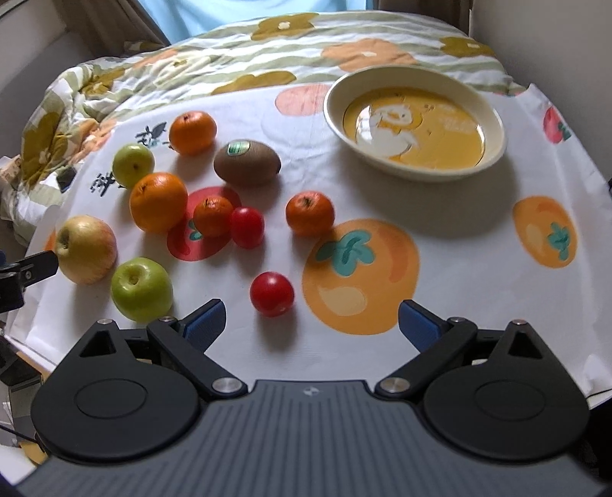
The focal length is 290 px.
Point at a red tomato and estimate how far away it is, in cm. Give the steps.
Position in the image: (272, 293)
Opposite edges: (261, 273), (282, 314)
Apparent span = √((282 − 261)² + (314 − 273)²) = 46 px
Actual span ≈ 3.2 cm
Depth = focal length × actual span ÷ apparent span = 290 × 3.2 ÷ 46 = 20.2 cm
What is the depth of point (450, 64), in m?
0.679
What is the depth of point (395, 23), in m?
0.852
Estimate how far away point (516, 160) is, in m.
0.251
